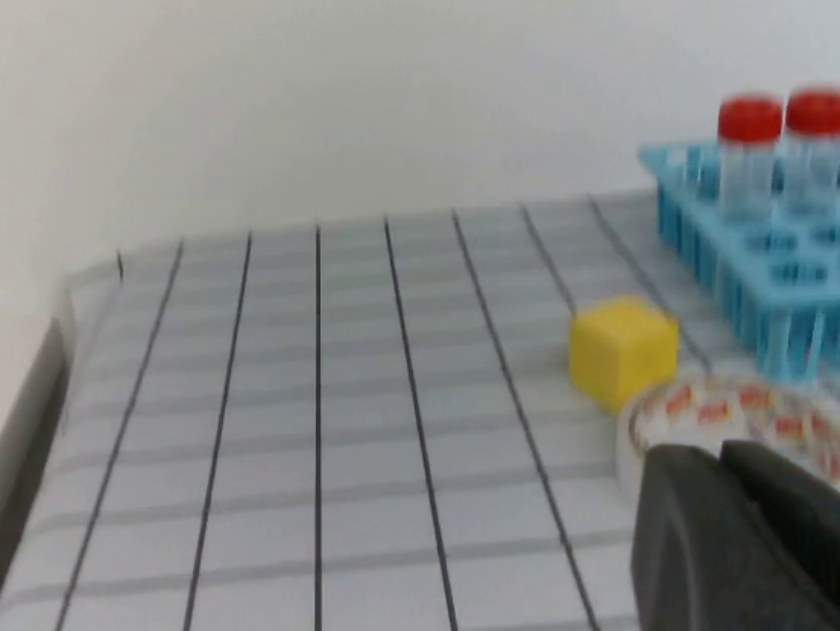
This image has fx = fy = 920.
1. width check, the yellow cube at <620, 348> vs 40 mm: is it wider
(A) No (B) Yes
(B) Yes
2. What is the depth value of the tape roll at <726, 420>?
(A) 174 mm (B) 274 mm (C) 110 mm (D) 432 mm
(D) 432 mm
